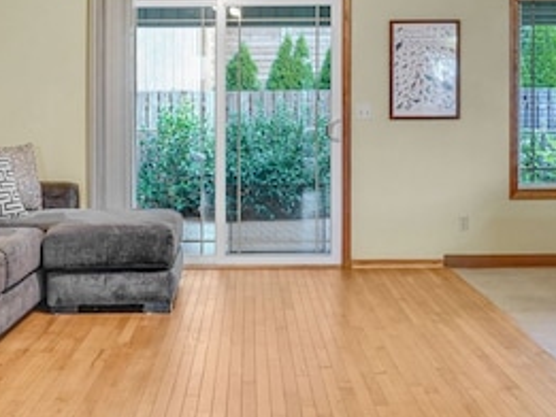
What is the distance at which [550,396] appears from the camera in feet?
10.7

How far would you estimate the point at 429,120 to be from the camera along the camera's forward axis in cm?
576

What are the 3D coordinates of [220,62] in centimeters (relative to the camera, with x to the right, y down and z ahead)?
(-44, -112, 565)

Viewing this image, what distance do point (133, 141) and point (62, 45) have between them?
2.99 ft

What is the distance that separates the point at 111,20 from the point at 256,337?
2.75 metres

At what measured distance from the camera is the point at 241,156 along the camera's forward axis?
5791 millimetres

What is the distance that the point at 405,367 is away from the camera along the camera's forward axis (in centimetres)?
362

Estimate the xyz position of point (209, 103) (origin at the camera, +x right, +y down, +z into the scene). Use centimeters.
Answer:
(-52, -81, 572)

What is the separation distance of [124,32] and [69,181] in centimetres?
119

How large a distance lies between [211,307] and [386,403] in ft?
5.75

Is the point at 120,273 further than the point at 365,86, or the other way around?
the point at 365,86

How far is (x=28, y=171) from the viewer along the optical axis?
207 inches

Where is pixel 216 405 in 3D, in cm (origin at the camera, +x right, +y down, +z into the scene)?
(-25, 78, 315)

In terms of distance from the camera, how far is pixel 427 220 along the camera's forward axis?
5.85m

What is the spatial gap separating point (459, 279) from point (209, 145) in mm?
2077

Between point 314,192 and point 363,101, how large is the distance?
2.62ft

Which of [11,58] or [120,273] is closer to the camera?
[120,273]

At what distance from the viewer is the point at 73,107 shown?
222 inches

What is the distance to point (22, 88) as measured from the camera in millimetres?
5629

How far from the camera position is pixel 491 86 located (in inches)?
227
